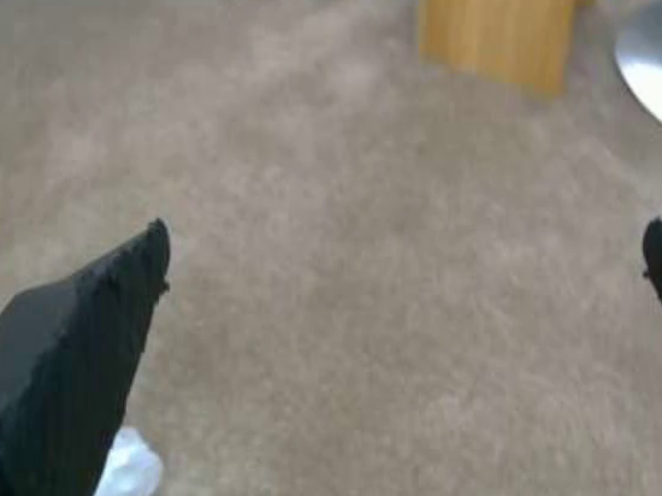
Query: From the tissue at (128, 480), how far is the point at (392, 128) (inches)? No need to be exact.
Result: 20 inches
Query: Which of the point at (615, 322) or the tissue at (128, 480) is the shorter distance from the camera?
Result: The tissue at (128, 480)
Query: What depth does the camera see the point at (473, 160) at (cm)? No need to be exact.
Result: 76 centimeters
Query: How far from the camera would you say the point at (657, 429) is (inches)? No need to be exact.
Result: 20 inches
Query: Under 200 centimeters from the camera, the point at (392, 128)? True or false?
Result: True
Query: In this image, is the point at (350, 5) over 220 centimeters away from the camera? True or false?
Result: False
